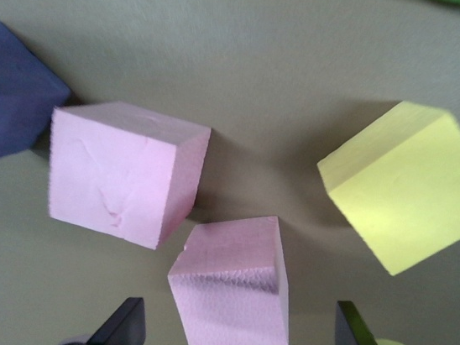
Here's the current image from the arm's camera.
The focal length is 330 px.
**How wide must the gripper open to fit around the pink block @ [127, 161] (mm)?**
83 millimetres.

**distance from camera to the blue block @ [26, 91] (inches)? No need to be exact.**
7 inches.

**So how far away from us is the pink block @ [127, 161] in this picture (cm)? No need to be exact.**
16 centimetres.

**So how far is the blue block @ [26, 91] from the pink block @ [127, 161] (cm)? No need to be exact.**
7 centimetres.

